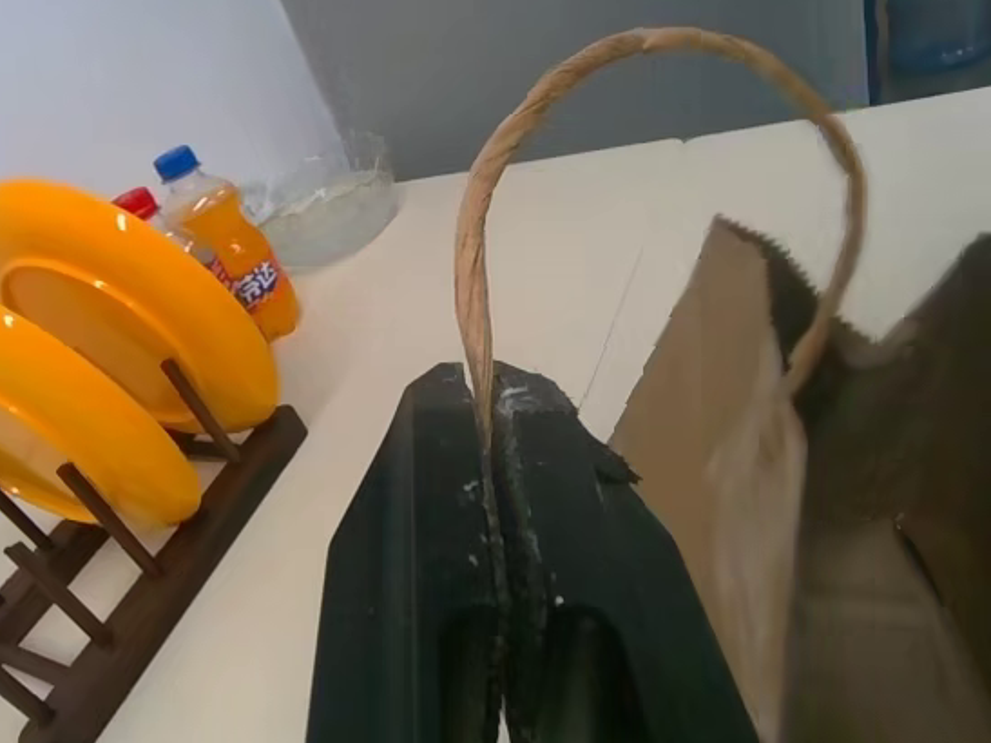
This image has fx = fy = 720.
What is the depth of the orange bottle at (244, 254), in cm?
52.6
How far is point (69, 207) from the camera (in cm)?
31.9
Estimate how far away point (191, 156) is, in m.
0.488
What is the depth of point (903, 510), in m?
0.234
